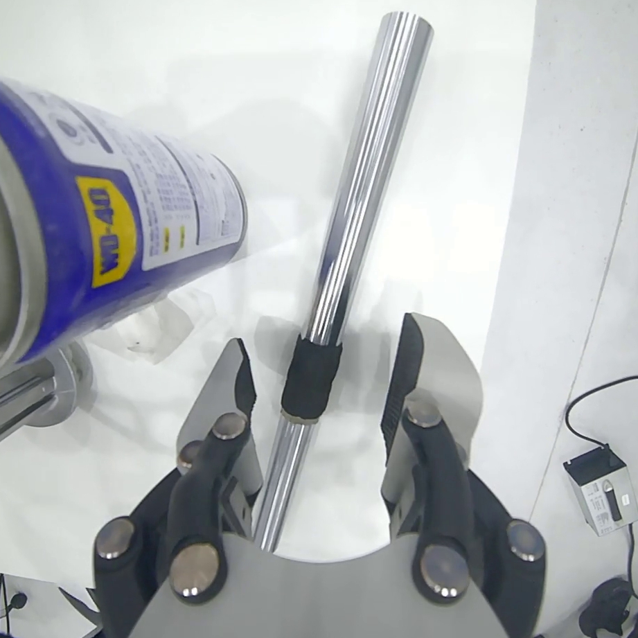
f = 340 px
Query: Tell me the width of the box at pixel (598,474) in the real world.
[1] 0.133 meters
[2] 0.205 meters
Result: 1
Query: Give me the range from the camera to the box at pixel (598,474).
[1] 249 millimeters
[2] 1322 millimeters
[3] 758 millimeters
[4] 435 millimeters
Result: 3
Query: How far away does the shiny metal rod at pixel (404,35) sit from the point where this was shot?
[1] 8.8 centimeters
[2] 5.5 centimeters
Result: 1
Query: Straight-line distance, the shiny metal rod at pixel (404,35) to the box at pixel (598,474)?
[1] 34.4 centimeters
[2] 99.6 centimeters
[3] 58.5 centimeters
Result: 2
